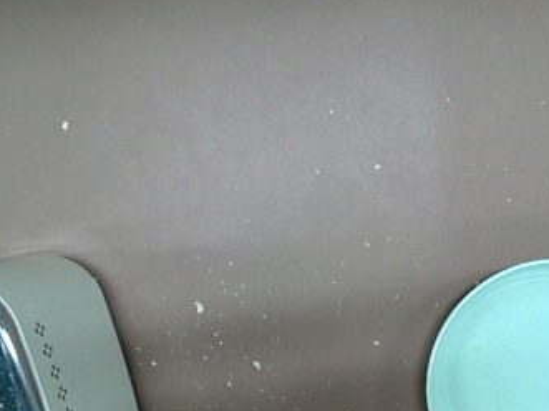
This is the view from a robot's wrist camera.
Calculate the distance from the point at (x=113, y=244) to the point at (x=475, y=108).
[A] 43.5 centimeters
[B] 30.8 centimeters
B

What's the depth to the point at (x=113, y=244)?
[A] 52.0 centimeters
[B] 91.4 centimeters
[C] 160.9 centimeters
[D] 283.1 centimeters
A

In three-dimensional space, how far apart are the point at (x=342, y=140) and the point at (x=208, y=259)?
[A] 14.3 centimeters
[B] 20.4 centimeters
A

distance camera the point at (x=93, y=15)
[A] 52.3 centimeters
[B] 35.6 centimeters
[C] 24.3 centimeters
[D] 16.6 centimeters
A

